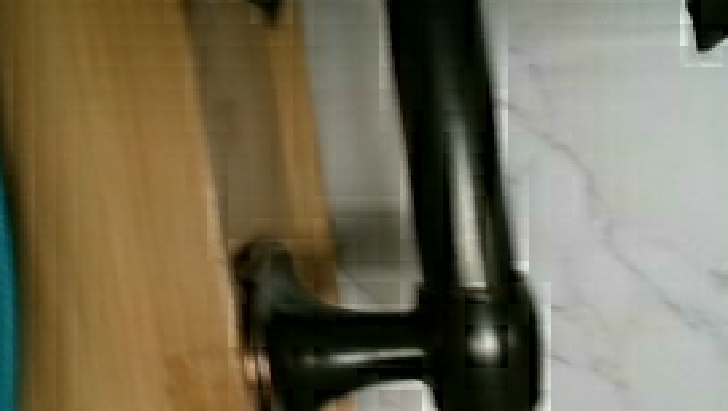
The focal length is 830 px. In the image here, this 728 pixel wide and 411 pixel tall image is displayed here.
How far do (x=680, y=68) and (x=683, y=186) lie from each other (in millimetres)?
36

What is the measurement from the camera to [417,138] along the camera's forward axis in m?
0.18

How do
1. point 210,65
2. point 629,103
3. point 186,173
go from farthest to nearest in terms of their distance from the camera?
point 629,103
point 210,65
point 186,173

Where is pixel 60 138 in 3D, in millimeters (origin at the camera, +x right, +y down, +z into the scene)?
(-53, -12, 141)

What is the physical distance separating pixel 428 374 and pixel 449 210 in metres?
0.04

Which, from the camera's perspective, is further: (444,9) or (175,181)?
(444,9)

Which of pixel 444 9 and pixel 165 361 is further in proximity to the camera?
pixel 444 9

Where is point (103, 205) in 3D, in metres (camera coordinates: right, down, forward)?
(-0.045, 0.000, 0.142)

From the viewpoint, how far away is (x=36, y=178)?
143 mm

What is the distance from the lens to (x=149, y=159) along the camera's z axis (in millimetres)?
141

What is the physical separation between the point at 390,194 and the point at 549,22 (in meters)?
0.07

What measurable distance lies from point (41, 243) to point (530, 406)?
10.7 centimetres

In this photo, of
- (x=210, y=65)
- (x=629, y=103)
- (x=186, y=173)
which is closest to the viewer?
(x=186, y=173)

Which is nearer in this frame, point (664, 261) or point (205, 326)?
point (205, 326)

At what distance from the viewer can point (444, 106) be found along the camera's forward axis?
178 mm

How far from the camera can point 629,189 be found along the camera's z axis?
0.867ft

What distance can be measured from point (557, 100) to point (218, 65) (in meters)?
0.12

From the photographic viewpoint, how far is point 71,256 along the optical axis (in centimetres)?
14.4

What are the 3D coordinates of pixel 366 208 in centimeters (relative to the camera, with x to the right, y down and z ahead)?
(0.1, 0.1, 27.2)

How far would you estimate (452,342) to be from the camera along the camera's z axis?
0.18m

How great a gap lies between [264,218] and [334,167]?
0.07 m

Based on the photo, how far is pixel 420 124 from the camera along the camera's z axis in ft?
0.59

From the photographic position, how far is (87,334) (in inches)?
5.73
